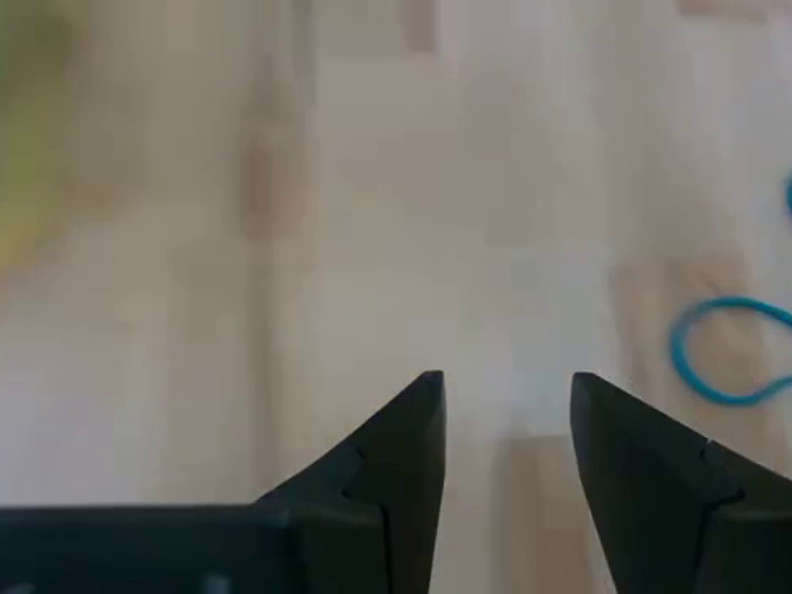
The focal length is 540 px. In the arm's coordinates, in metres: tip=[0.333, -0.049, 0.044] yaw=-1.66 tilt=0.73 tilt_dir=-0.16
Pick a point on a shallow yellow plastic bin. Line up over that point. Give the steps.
Shallow yellow plastic bin: pixel (0, 40)
Where the gripper would land: (490, 425)
Error right in the image ≈ -0.159 m
Error up in the image ≈ 0.120 m
Image right, in the arm's axes = (cos(yaw), sin(yaw)) = (cos(-1.66), sin(-1.66)) = (-0.089, -0.996)
Image up, in the arm's axes = (-sin(yaw), cos(yaw)) = (0.996, -0.089)
Move = error right × image right + error up × image up = -0.159 × (-0.089, -0.996) + 0.120 × (0.996, -0.089) = (0.134, 0.148) m
New position = tip + move = (0.333, -0.049) + (0.134, 0.148) = (0.467, 0.099) m
Distance to move = √(0.134² + 0.148²) = 0.200 m
Lined up before the move (within 0.02 m)? 0.200 ≥ 0.02, so no
